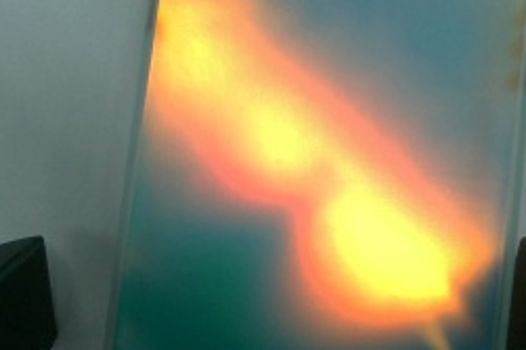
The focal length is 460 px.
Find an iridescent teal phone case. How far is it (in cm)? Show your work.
Pixel: (304, 342)
Edges: (130, 213), (508, 247)
Apparent span = √((508 − 130)² + (247 − 213)²) = 380 px
Real span ≈ 7.0 cm
Depth = focal length × real span / apparent span = 460 × 7.0 / 380 = 8.5 cm
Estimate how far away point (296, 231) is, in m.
0.08
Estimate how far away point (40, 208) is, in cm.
9.5
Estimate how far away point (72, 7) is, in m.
0.10
